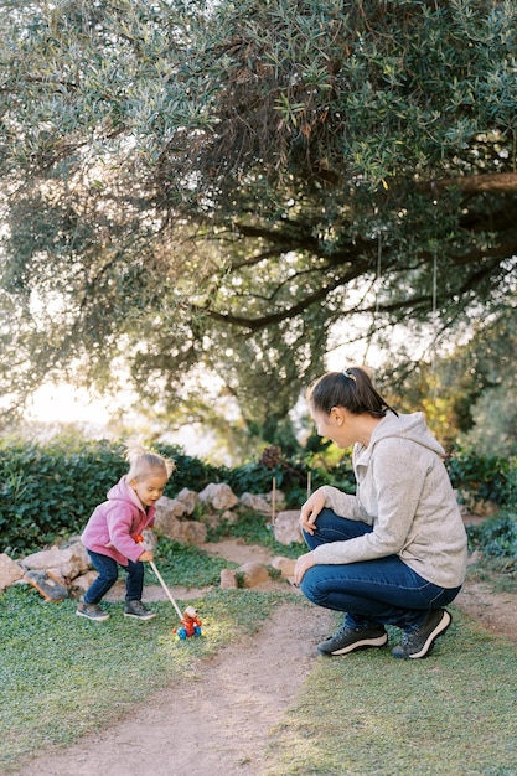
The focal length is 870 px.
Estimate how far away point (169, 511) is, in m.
6.71
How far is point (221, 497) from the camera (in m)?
7.41
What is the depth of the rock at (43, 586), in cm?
511.7
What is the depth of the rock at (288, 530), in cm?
682.4
